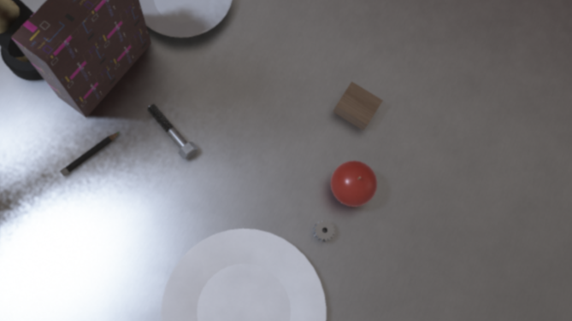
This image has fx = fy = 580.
What is the depth value of the pencil at pixel (88, 154)?

Measured from the camera, the pencil at pixel (88, 154) is 34.6 inches away.

What distance separates the plate at pixel (243, 306) from the camera?

Looking through the camera, the plate at pixel (243, 306) is about 33.5 inches away.

Based on this photo, what's the distance between the block at pixel (357, 106) and the bolt at pixel (173, 132)?

Going straight from the block at pixel (357, 106) to the bolt at pixel (173, 132) covers 11.4 inches.

